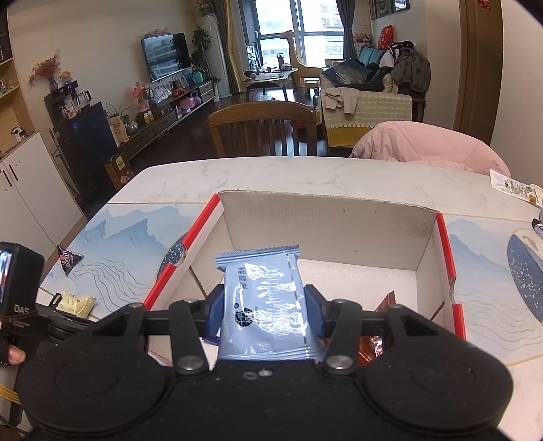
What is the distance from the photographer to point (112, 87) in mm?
2221

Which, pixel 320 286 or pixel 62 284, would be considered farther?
pixel 62 284

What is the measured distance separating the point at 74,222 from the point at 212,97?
3.245 meters

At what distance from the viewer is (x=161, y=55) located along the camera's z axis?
111.13 inches

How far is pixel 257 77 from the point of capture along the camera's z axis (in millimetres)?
3158

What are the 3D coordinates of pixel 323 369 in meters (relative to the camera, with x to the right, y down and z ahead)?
(0.014, 0.034, 0.055)

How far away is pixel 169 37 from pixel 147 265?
4143mm

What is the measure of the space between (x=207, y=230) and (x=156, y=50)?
387.2 cm

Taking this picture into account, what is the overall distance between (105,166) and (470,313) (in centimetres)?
263.6

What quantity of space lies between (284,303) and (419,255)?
247mm

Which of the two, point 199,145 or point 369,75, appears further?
point 199,145

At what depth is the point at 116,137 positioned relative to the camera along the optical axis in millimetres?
2160

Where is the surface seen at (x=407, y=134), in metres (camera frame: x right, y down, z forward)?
(0.407, -0.280, 0.614)

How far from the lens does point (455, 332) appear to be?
148mm

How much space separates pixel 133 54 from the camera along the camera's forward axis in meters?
2.345

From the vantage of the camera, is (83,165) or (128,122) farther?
(128,122)

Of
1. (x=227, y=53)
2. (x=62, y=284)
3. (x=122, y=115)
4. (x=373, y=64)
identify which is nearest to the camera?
(x=62, y=284)

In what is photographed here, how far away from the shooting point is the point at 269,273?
0.465ft

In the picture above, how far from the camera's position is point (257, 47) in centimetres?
390.4

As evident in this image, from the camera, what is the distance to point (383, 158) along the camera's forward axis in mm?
675

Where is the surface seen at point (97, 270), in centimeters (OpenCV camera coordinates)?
(-32.0, 7.4, 39.8)

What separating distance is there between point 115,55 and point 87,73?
512mm

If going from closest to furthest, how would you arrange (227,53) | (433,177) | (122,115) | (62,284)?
(62,284) < (433,177) < (122,115) < (227,53)
